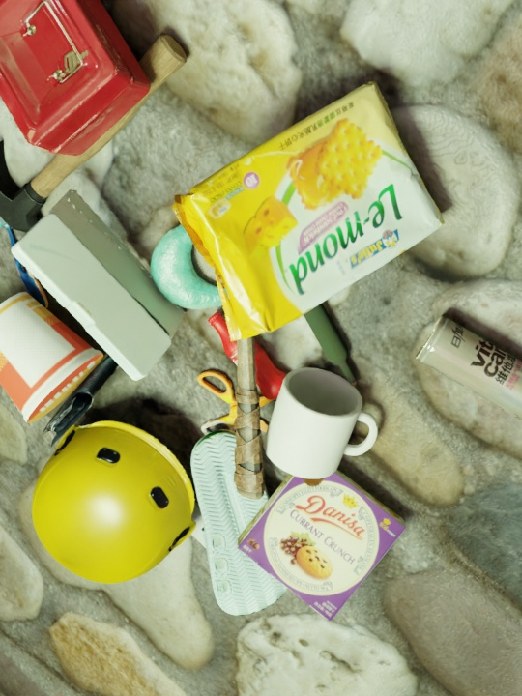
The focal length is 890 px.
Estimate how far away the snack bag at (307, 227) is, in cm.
85.1
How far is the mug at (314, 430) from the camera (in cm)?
100.5
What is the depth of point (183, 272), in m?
0.996
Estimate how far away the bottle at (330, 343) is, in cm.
98.8
